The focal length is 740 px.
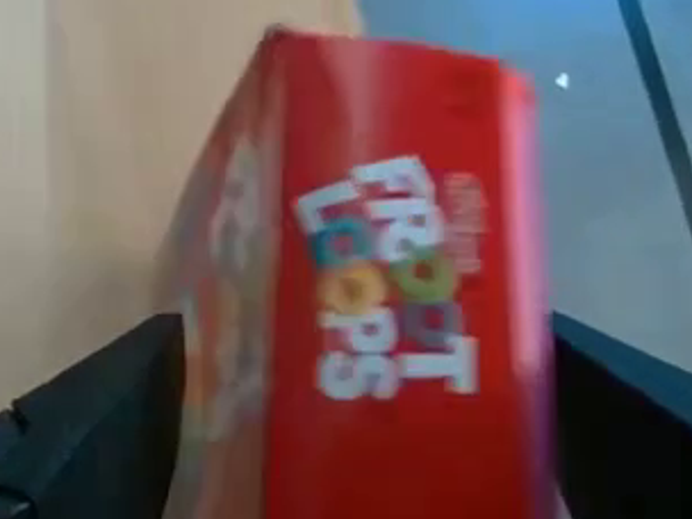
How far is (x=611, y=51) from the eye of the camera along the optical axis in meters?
1.856

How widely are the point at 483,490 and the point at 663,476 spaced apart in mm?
17

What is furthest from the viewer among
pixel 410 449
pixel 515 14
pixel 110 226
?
pixel 515 14

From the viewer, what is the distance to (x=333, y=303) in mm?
81

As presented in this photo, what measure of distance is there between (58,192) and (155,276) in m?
0.037

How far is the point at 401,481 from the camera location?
0.077 meters

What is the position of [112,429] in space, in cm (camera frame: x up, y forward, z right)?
(-1.7, 7.5, -2.4)

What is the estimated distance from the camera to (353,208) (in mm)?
84

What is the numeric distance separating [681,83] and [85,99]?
6.506 ft

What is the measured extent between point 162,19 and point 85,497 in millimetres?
193

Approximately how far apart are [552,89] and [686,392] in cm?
176.4

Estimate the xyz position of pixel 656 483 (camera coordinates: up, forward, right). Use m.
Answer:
(-0.022, 0.077, 0.031)

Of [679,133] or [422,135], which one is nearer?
[422,135]

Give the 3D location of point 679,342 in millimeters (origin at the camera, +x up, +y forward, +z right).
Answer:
(-176, 1642, 711)

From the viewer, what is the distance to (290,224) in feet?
0.270

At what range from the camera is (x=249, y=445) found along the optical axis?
3.18 inches

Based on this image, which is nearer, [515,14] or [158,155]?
[158,155]

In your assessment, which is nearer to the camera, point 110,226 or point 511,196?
point 511,196

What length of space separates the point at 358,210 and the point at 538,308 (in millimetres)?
24

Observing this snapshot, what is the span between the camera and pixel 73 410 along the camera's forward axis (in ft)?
0.240

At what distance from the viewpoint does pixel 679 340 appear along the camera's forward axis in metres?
1.645

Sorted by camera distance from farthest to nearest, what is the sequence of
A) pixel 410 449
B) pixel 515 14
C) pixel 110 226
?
pixel 515 14, pixel 110 226, pixel 410 449

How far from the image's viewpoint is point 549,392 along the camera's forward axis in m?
0.086
